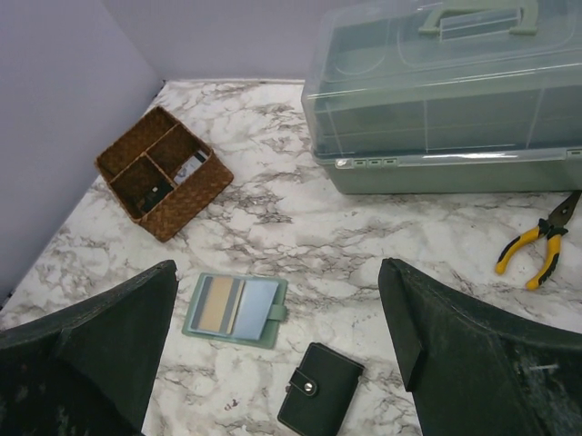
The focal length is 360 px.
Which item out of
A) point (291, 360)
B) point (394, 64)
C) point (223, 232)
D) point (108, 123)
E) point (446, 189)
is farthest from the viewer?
point (108, 123)

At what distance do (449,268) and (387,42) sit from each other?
0.303 metres

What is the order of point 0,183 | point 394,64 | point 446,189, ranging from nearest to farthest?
1. point 394,64
2. point 446,189
3. point 0,183

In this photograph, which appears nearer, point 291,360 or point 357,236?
point 291,360

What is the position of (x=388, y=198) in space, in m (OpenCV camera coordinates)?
(0.151, -0.035, 0.566)

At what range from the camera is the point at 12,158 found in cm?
74.8

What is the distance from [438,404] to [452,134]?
15.17 inches

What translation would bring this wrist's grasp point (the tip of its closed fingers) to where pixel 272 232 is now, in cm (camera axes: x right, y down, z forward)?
(-3.1, 0.0, 45.9)

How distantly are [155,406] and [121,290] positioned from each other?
50.8 centimetres

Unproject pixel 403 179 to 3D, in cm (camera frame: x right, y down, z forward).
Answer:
(15.8, -6.0, 51.4)

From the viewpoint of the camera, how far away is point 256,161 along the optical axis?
2.312 feet

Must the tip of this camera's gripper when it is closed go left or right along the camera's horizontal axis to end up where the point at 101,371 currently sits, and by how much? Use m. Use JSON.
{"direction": "left", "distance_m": 0.044}

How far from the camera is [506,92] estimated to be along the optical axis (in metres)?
0.360

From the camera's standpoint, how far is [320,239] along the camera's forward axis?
0.571m

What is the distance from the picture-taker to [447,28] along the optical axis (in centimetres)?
40.6

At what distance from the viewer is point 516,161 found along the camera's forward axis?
1.354 feet

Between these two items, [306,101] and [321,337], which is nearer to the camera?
[306,101]

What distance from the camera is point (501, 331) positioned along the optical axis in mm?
71

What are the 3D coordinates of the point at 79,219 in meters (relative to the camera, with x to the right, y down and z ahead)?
(-0.486, -0.003, 0.801)

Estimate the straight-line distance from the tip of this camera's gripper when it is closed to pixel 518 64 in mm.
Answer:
353

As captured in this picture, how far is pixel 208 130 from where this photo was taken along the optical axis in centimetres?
80.7

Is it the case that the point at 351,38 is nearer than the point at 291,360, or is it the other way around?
the point at 351,38

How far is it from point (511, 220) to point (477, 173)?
8.4 cm

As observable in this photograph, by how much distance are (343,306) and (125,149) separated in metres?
0.593

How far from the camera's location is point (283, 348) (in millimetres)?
503

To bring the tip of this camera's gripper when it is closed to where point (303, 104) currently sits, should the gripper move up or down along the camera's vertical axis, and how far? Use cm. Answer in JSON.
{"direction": "up", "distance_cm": 16.4}

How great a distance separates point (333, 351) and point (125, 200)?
1.691 feet
